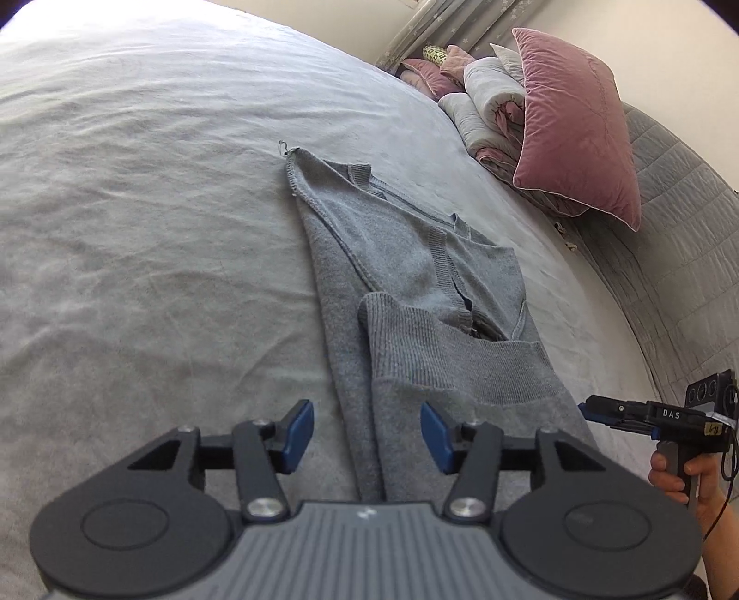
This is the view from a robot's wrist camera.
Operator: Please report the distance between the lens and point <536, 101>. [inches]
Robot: I'd say 27.5in.
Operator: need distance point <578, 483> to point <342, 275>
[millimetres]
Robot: Estimated: 199mm.
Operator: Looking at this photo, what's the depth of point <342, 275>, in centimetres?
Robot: Looks like 23.6cm.
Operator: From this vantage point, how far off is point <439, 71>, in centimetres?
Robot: Point <439, 71> sits about 146.0cm away.
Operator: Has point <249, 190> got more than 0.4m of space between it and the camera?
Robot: No
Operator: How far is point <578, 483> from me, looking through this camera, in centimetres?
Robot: 6.1cm.
